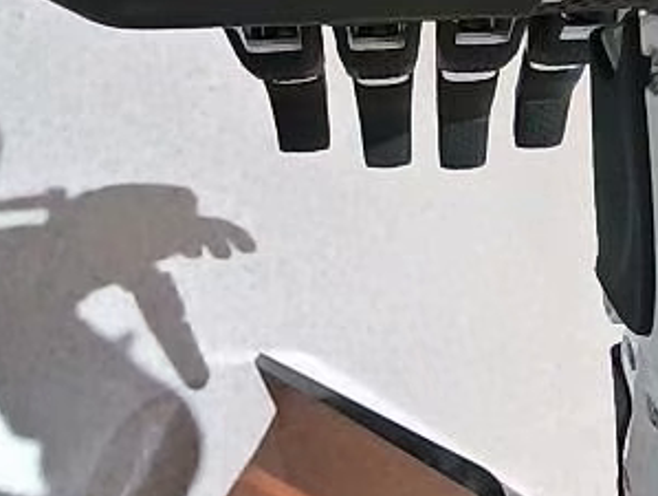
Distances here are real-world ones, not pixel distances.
Q1. Distance from the spot at [494, 311] to the spot at [64, 386]?
A1. Around 38.4 centimeters

Q2. I want to know how far the spot at [207, 232] is from the spot at [29, 430].
A2. Around 18.4 centimeters

Q3. Checking: how far is the spot at [29, 430] from my camera right now?
A3. Around 51.4 centimeters

Q4. Find the distance between the spot at [445, 210] and the camera.
A4. Around 68.7 centimeters

Q5. Along the camera's depth axis, how much farther is the spot at [397, 241] than the spot at [64, 386]?
A5. Around 13.1 centimeters

Q6. Which of the two, the spot at [494, 311] or the spot at [207, 232], is further from the camera?
A6. The spot at [494, 311]

